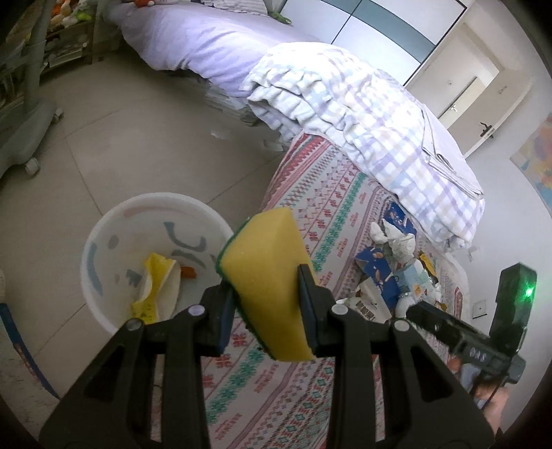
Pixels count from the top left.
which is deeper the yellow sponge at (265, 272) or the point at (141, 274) point at (141, 274)
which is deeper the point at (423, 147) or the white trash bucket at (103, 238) point at (423, 147)
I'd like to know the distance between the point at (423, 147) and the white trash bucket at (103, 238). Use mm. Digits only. 572
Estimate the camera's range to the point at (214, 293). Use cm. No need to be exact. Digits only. 9
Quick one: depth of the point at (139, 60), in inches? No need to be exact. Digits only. 33
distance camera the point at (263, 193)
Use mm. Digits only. 706
